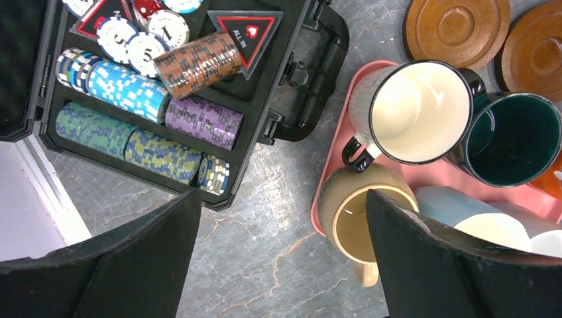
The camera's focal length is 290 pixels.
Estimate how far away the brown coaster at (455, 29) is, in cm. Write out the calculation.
True size: about 11.0 cm
Edges: (404, 35), (506, 35)
Apparent size = 506 - 404 = 102 px
Distance from the camera = focal length * true size / apparent size = 290 * 11.0 / 102 = 31.3 cm
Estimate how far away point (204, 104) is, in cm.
27.5
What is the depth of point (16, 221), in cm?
36.7
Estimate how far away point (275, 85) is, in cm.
27.8
